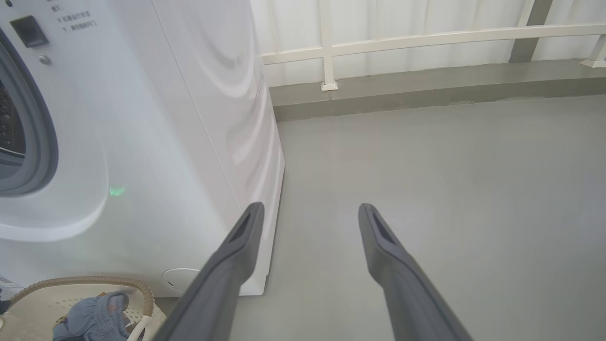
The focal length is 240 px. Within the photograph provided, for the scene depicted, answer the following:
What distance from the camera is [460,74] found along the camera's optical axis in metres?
1.055

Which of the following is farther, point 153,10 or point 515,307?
point 515,307

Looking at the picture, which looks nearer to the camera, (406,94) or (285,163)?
(285,163)

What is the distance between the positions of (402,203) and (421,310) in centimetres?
59.6

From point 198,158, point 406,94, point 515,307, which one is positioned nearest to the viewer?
point 198,158

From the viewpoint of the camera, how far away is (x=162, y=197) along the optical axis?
28.1 centimetres

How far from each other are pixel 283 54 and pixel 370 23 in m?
0.371

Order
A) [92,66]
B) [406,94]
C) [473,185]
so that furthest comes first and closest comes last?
[406,94]
[473,185]
[92,66]

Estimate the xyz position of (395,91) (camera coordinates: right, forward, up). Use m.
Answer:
(0.373, 1.003, 0.321)

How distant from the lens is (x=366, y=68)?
116.2 cm

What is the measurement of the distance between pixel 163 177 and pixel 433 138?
0.832m

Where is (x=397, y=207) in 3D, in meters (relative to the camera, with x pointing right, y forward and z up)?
(0.238, 0.601, -0.093)

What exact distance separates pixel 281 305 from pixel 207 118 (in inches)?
14.17

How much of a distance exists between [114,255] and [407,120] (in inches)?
38.53

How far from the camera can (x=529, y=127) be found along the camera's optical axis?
805 millimetres

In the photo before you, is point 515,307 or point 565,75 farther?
point 565,75

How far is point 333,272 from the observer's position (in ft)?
1.576

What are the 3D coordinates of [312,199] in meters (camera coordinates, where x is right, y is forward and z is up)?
(0.024, 0.665, -0.081)

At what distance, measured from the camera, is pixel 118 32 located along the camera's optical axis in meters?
0.182

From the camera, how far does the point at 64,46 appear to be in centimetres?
18.7

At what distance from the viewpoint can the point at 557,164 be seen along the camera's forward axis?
64.6 centimetres

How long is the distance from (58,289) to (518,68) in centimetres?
164.0

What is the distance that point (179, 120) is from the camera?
0.774ft
